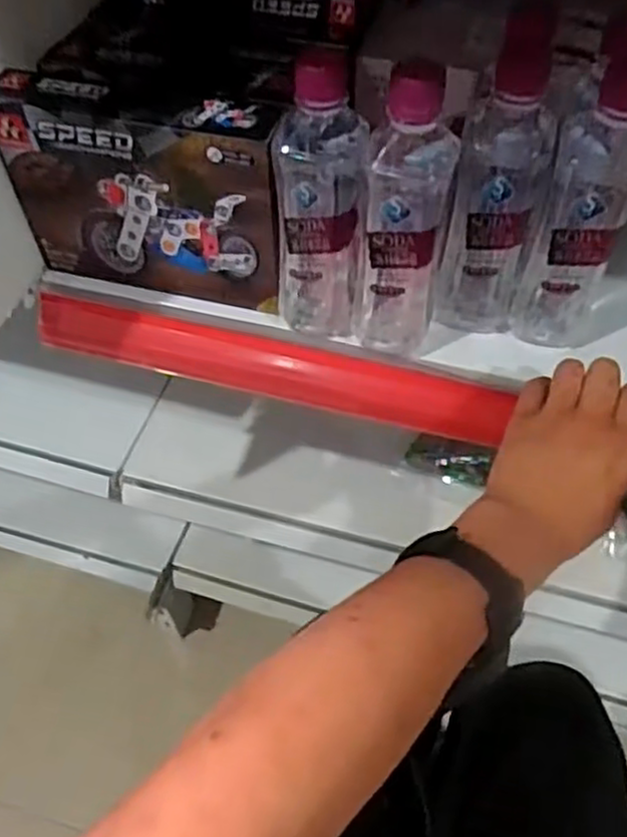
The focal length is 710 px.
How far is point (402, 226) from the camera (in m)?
0.446
